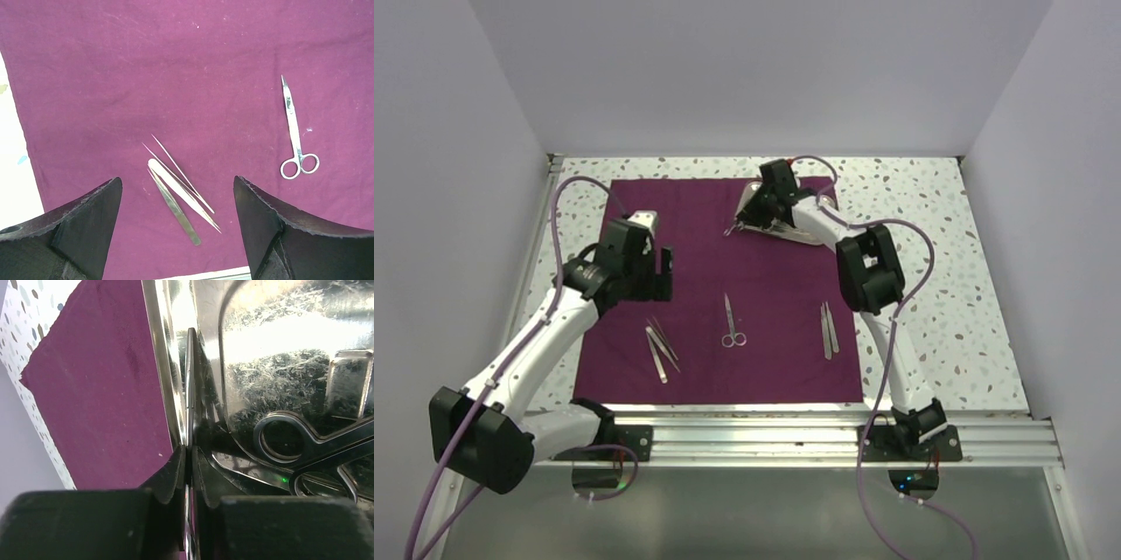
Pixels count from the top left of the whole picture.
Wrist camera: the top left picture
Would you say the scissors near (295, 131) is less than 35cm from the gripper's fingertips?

Yes.

